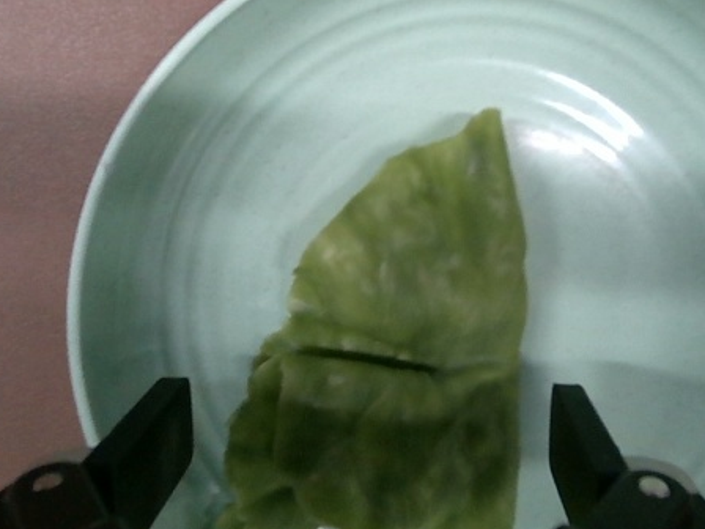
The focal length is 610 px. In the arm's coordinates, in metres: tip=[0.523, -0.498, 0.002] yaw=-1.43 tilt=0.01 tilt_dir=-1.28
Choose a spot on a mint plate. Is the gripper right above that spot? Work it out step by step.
Mint plate: at (690, 112)
Where the gripper would land: (372, 412)
Offset right in the picture ~ 0.083 m
Offset up in the picture ~ 0.078 m
Picture right, in the arm's axes = (cos(yaw), sin(yaw)) = (cos(-1.43), sin(-1.43)) = (0.140, -0.990)
Picture up, in the arm's axes = (-sin(yaw), cos(yaw)) = (0.990, 0.140)
Move = offset right * picture right + offset up * picture up = 0.083 * (0.140, -0.990) + 0.078 * (0.990, 0.140) = (0.089, -0.071) m
New position = tip + move = (0.523, -0.498) + (0.089, -0.071) = (0.612, -0.569) m
Length of the move = sqrt(0.089**2 + (-0.071)**2) = 0.114 m
Lined up (within 0.02 m)? 0.114 >= 0.02, so no
